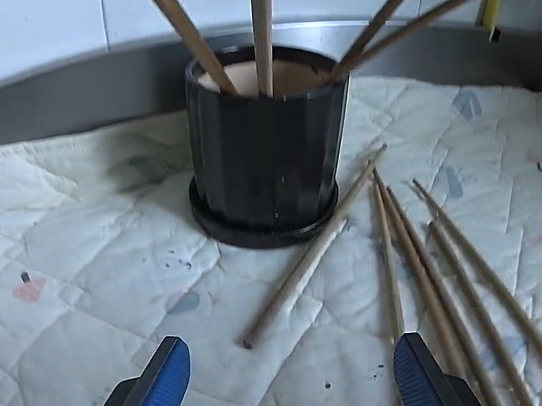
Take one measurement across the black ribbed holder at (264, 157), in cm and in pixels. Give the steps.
True span: about 9.6 cm
Edges: (192, 151), (337, 164)
Apparent span = sqrt((337 - 192)^2 + (164 - 151)^2) = 146 px
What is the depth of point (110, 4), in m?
0.247
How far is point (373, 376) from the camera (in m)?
0.202
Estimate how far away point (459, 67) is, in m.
0.421
